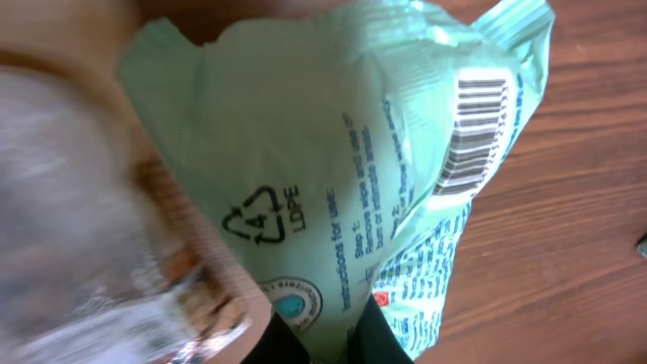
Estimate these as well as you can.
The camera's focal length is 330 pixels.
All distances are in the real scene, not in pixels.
As the crow flies, the spot at (125,43) to the spot at (487,213) is 182 millimetres.
The distance separating the spot at (28,128) and the spot at (529,175) is roughly 218 millimetres.
From the camera's viewpoint, the closer of the spot at (125,43) and the spot at (487,213) is the spot at (125,43).
